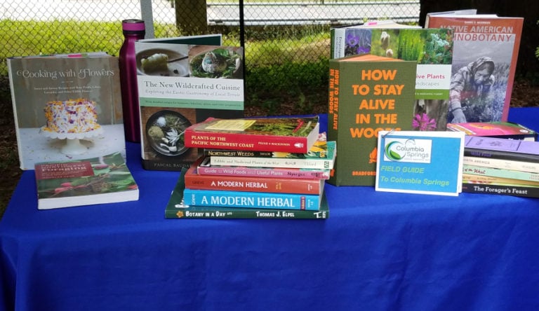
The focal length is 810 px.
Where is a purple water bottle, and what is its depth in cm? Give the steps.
Location: (130, 78)
Endpoints: (130, 19), (130, 140)
Apparent size = 140 − 19 = 121 px
True size ≈ 25.5 cm
Distance = focal length × true size ÷ apparent size = 810 × 25.5 ÷ 121 = 170.7 cm
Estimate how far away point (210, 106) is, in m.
1.609
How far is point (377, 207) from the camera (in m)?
1.488
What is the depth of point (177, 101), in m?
1.600
